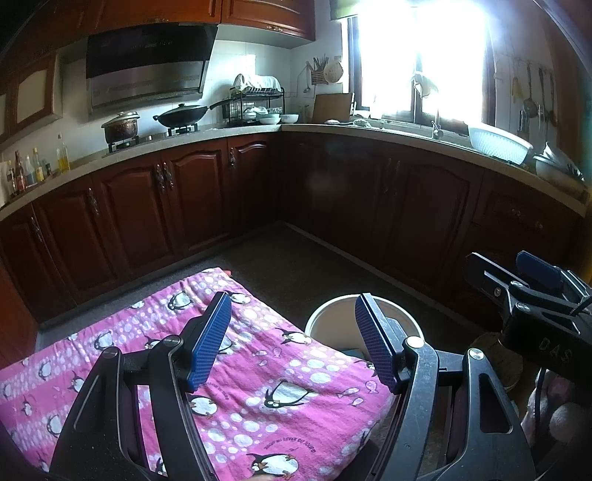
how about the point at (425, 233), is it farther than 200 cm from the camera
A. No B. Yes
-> A
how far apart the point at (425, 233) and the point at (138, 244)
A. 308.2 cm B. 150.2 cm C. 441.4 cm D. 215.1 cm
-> B
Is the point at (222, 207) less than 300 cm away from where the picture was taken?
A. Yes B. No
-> A
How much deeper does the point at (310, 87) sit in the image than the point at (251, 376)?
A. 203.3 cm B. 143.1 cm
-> B
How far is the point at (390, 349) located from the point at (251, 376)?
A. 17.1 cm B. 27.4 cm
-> B
